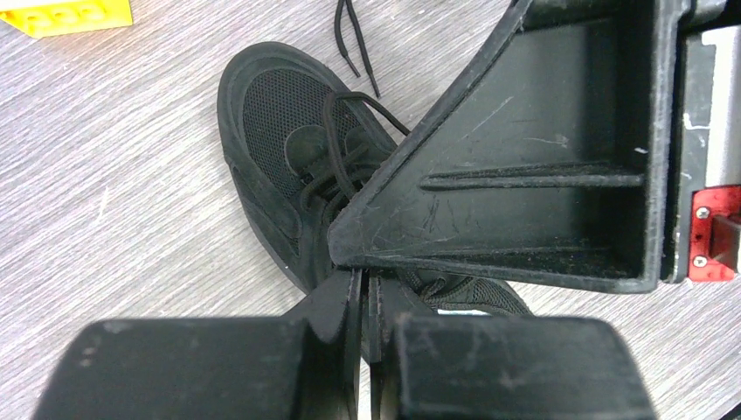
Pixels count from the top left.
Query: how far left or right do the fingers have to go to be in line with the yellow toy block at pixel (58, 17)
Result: Left 0.191 m
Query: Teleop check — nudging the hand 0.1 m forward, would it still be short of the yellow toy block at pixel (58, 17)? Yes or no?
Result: Yes
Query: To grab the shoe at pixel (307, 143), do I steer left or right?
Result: Left
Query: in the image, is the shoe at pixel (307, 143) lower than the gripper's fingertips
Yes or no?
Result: No
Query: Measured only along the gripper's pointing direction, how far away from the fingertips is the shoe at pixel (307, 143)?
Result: 0.067 m
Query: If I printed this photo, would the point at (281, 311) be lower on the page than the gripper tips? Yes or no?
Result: Yes
